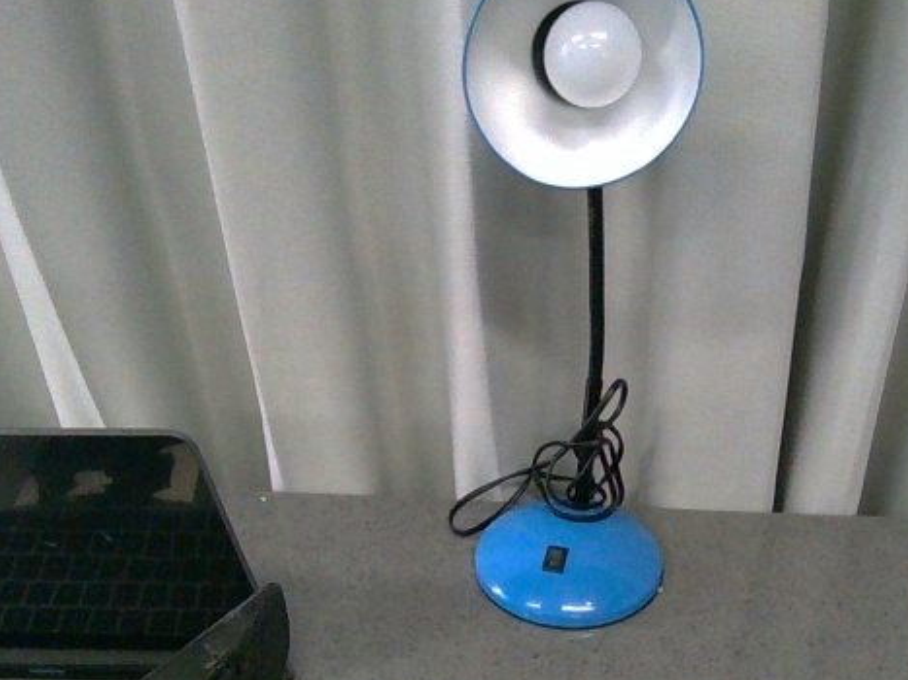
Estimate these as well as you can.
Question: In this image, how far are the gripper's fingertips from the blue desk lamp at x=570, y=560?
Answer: 17 inches

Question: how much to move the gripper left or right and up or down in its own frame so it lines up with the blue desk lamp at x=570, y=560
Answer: 1 inch to the right, 11 inches down

